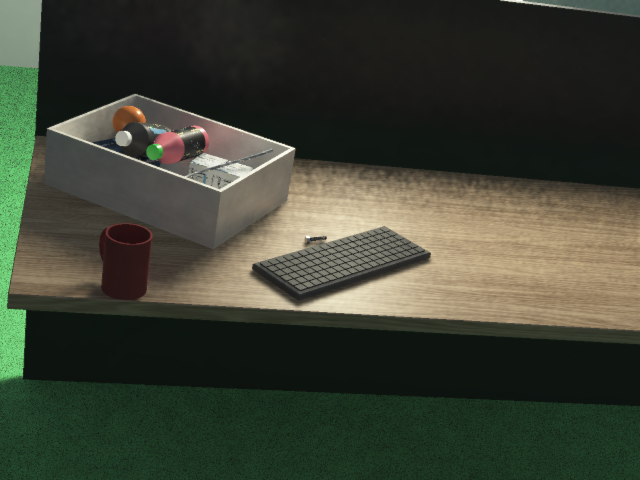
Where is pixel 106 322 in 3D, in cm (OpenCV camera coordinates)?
(-55.5, 21.5, 290.9)

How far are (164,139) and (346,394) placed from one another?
119.9cm

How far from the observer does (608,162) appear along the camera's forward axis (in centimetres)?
291.9

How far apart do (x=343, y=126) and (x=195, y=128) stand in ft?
1.879

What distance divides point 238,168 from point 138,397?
956mm

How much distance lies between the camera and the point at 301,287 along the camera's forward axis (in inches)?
78.76

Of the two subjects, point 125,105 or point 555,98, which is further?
point 555,98

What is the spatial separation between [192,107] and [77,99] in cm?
26.9

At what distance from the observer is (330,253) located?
214.2cm

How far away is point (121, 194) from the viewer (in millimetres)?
2168

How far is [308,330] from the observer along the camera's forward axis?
3.017 meters

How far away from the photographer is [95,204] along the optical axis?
220.2 cm

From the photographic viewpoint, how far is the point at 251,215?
2.221 metres

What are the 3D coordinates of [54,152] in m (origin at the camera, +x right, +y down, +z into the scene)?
(-0.524, -0.173, 2.207)

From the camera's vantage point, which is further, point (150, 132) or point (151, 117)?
point (151, 117)

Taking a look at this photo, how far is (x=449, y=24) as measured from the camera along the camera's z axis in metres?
2.674

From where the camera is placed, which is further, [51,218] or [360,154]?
[360,154]
